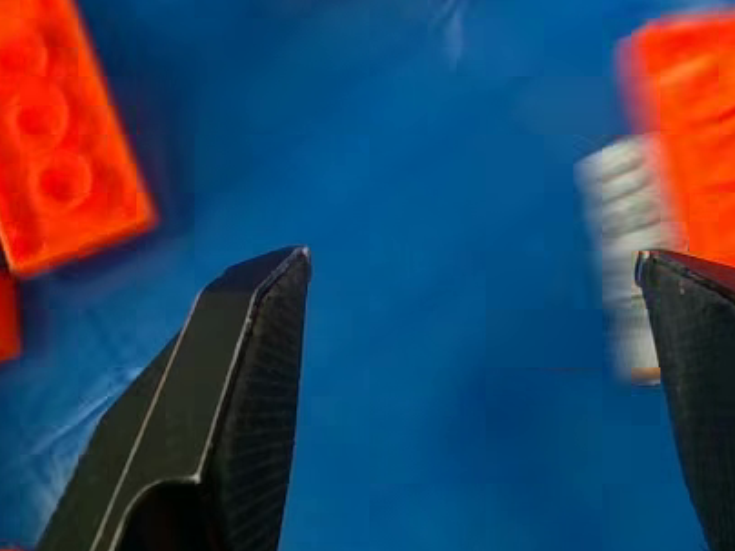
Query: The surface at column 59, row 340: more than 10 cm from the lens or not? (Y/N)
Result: Y
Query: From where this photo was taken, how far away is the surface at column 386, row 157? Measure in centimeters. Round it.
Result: 16 cm
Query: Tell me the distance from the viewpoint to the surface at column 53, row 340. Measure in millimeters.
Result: 158 mm
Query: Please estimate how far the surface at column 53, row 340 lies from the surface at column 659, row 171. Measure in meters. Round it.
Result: 0.13 m
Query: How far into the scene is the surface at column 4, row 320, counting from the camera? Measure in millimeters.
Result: 153 mm
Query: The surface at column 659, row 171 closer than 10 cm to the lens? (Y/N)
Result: N
